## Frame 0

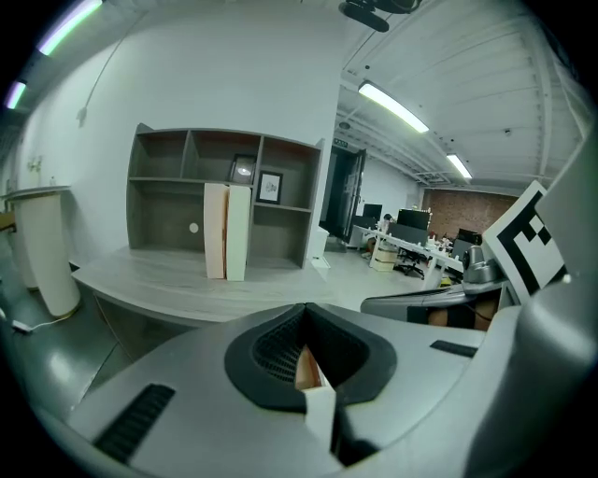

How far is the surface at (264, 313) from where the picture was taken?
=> 3.5 inches
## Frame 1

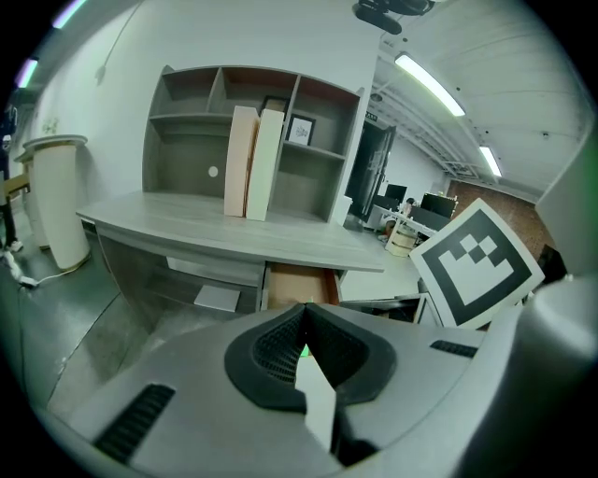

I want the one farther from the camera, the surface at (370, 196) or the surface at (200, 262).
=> the surface at (370, 196)
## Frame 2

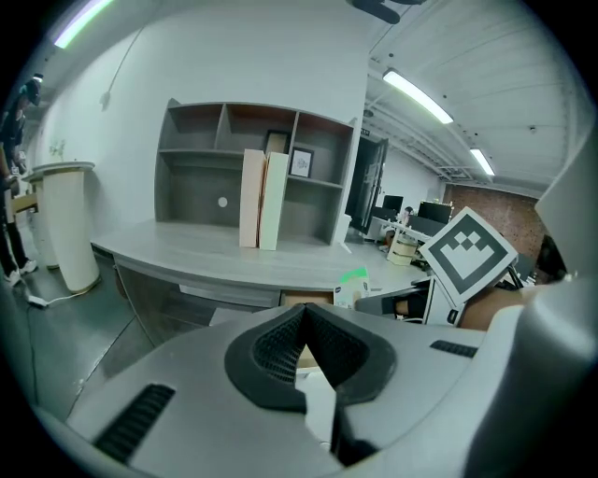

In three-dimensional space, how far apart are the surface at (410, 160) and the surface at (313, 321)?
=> 186.3 inches
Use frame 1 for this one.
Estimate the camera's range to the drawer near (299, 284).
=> 15.5 inches
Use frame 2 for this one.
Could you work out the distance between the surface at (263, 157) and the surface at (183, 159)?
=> 19.7 inches
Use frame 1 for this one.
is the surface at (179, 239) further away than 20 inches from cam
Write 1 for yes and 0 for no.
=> 0
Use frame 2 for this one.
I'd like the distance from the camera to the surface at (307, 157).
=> 24.8 inches
